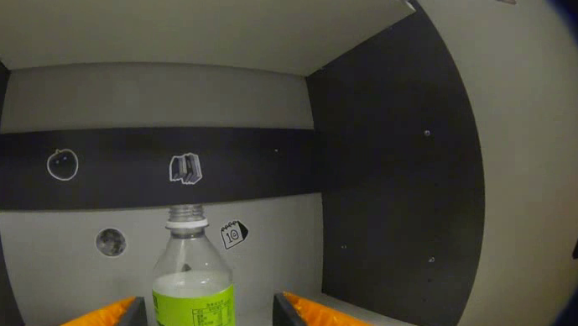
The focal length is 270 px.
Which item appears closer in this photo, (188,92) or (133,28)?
(133,28)

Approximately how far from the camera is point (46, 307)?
0.196 meters

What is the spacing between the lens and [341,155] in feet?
1.384

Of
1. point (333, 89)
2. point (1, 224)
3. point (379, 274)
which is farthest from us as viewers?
point (333, 89)

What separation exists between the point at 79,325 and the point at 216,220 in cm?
27.2

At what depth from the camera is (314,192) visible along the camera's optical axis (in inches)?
17.66

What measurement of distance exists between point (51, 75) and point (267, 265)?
1.497ft

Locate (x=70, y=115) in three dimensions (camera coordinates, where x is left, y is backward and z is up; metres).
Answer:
(0.273, -0.256, 0.075)

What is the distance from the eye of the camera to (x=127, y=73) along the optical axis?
0.993ft

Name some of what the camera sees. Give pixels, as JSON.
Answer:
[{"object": "clear bottle", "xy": [194, 323]}]

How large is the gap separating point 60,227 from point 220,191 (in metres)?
0.224

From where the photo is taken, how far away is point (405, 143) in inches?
12.51

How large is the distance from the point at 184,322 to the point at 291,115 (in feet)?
1.220

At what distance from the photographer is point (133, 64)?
309 mm

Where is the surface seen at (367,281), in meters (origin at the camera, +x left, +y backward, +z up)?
(-0.131, -0.361, -0.195)

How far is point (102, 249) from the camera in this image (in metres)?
0.260

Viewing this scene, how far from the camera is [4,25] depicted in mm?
123

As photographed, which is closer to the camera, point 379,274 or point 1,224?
point 1,224
